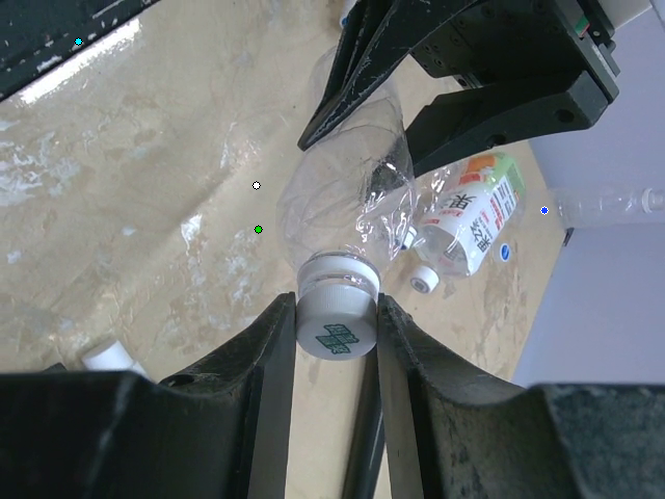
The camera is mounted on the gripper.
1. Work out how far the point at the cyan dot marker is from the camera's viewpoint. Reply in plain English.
Seen from the camera, the point at the cyan dot marker lies at a depth of 280 millimeters.
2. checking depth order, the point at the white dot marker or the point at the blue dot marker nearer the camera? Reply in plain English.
From the camera's viewpoint, the closer of the point at the white dot marker and the point at the blue dot marker is the point at the white dot marker.
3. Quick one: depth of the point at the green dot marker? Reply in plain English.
The camera sees the point at the green dot marker at a depth of 375 millimeters.
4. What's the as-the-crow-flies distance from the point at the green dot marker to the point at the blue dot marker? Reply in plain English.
The vector from the point at the green dot marker to the point at the blue dot marker has a length of 614 millimeters.
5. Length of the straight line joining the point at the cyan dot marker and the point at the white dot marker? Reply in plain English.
The point at the cyan dot marker and the point at the white dot marker are 164 millimeters apart.
